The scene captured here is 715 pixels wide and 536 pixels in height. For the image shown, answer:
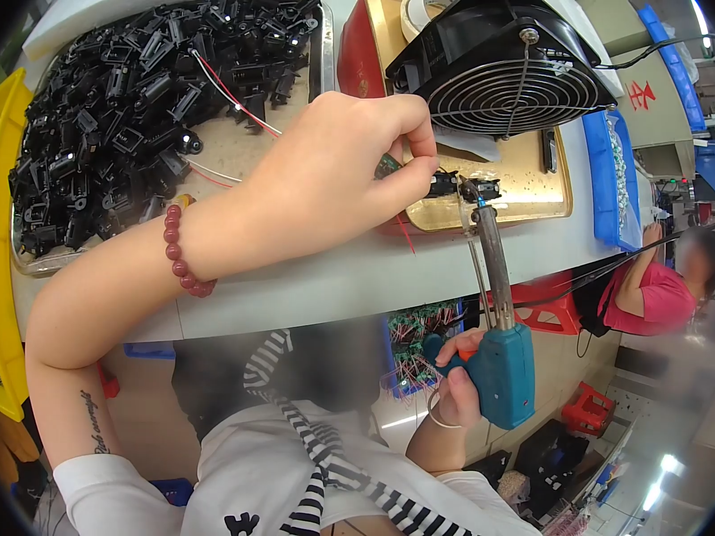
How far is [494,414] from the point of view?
168 mm

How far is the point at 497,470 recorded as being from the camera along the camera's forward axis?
1.448 meters

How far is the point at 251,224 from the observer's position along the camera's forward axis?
11.5 cm

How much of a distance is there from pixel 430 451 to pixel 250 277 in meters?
0.301

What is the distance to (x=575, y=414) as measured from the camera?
181.0cm

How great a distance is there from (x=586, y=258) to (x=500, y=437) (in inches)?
72.04

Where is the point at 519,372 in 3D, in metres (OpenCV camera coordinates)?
(0.105, 0.069, 0.148)

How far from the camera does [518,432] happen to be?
1.636 m

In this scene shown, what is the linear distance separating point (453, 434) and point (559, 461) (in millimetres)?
2784

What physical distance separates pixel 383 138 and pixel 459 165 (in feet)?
0.350

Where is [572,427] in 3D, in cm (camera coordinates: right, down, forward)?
(220.8, 167.4, 181.5)

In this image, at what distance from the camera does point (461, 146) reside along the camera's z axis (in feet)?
0.588

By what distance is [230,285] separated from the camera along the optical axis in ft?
0.658

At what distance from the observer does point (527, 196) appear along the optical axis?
21.7 cm

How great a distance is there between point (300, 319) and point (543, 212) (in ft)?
0.825

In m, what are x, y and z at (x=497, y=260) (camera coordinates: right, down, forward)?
(0.085, -0.004, 0.153)

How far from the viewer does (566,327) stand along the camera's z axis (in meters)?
0.923
